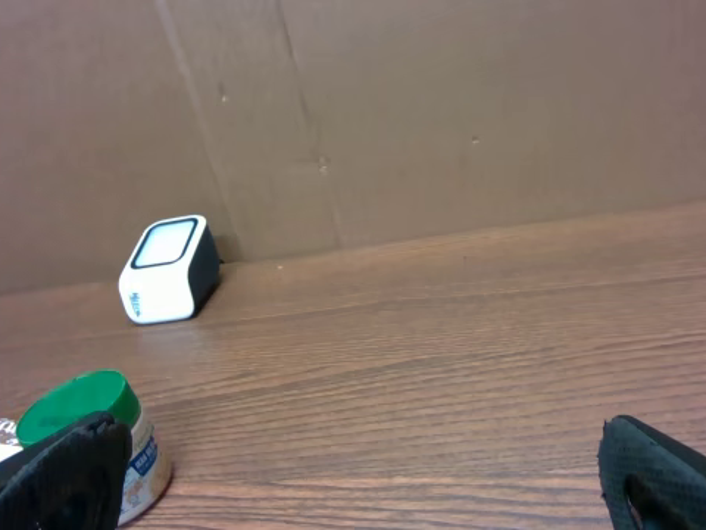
Verify: the point at (592, 402) has smaller depth from the camera than the point at (75, 315). Write 1 for yes and 0 for no. Answer: 1
depth of the point at (155, 461)
No need to be exact. Write numbers in words. Answer: Three hundred thirty-four millimetres
For this image, determine the depth of the point at (289, 473). No need to be exact. Write numbers in words. Answer: Three hundred twenty-nine millimetres
I want to know how far the point at (480, 89) is from the camera. No need to be exact. Write numbers in words. Answer: Five hundred thirty-eight millimetres
Compute the depth of the point at (308, 473) in camera coordinates. No need to be exact. Write numbers in words. Answer: Three hundred twenty-five millimetres
Report the depth value at the point at (705, 324). No need to be exact. Write numbers in words. Answer: Three hundred sixty millimetres
